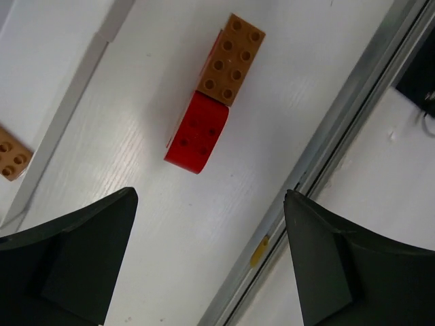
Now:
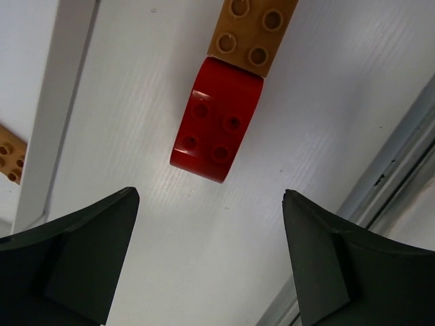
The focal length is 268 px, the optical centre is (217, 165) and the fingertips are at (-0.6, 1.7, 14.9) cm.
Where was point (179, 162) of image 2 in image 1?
[172, 157]
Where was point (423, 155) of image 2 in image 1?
[321, 171]
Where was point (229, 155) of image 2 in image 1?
[207, 152]
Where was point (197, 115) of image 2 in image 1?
[190, 125]
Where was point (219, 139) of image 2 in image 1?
[203, 141]
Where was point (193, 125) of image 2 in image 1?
[186, 131]
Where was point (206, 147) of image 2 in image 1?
[194, 146]
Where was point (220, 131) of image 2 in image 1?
[203, 136]
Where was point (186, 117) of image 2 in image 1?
[182, 126]
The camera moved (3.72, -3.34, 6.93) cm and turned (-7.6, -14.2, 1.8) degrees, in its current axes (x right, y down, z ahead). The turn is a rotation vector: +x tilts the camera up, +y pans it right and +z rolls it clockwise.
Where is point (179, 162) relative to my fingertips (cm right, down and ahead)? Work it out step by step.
Same point in image 1: (172, 157)
Lens distortion: small
Corrected for the turn = (172, 157) rotated by (7.6, 14.2, -1.8) degrees = (238, 122)
Parallax in x = 238 − 179 = 59 px
Pixels from centre = 238 − 217 = 21 px
Depth = (focal length × move right − pixels from centre × move ahead) ÷ parallax = (268 × 3.72 − 21 × 6.93) ÷ 59 = (996.96 − 145.53) ÷ 59 = 851.43 ÷ 59 = 14.4 cm
Right of the camera = (x − centre x) × depth ÷ focal length = (179 − 217) × 14.4 ÷ 268 = -2.0 cm
Down from the camera = (y − centre y) × depth ÷ focal length = (162 − 165) × 14.4 ÷ 268 = -0.2 cm
From the fingertips = (right, down, depth) − fingertips = (-2.0, -0.2, 14.4) − (-0.6, 1.7, 14.9) = (-1.4, -1.9, -0.5) cm
Would closing now pinch that exact spot? maybe
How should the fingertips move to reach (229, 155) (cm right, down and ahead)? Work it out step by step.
Same point in image 1: (207, 152)
Lens distortion: small
Corrected for the turn = (207, 152) rotated by (7.6, 14.2, -1.8) degrees = (274, 114)
Parallax in x = 274 − 229 = 45 px
Pixels from centre = 274 − 217 = 57 px
Depth = (focal length × move right − pixels from centre × move ahead) ÷ parallax = (268 × 3.72 − 57 × 6.93) ÷ 45 = (996.96 − 395.01) ÷ 45 = 601.95 ÷ 45 = 13.4 cm
Right of the camera = (x − centre x) × depth ÷ focal length = (229 − 217) × 13.4 ÷ 268 = 0.6 cm
Down from the camera = (y − centre y) × depth ÷ focal length = (155 − 165) × 13.4 ÷ 268 = -0.5 cm
From the fingertips = (right, down, depth) − fingertips = (0.6, -0.5, 13.4) − (-0.6, 1.7, 14.9) = (1.2, -2.2, -1.5) cm
Would closing now pinch that exact spot? no
